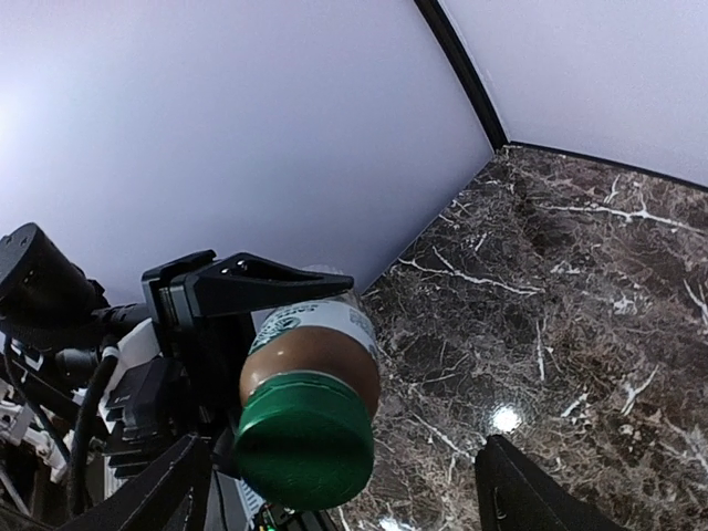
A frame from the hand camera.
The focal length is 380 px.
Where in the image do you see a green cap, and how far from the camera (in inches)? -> (305, 443), 3.7 inches
